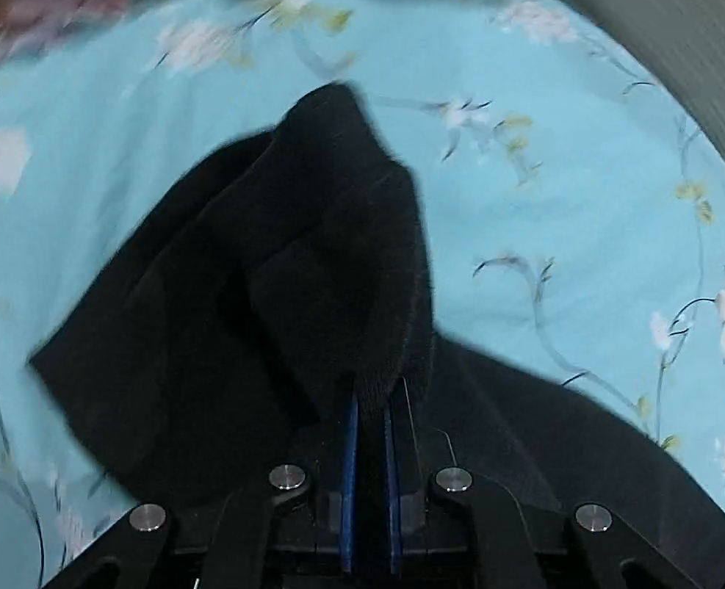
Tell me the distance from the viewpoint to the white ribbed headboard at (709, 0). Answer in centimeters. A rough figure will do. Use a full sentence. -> In camera coordinates, the white ribbed headboard at (709, 0) has a depth of 29 cm.
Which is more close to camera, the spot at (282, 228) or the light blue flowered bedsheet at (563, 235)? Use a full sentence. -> Between the light blue flowered bedsheet at (563, 235) and the spot at (282, 228), the nearer to the camera turns out to be the spot at (282, 228).
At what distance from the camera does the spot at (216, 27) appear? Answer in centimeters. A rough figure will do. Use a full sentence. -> The depth of the spot at (216, 27) is 27 cm.
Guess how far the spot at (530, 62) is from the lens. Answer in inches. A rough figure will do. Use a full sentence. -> The distance between the lens and the spot at (530, 62) is 14 in.
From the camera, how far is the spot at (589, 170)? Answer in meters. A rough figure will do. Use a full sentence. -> Relative to the camera, the spot at (589, 170) sits at a depth of 0.36 m.
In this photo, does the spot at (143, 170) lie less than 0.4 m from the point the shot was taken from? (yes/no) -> yes
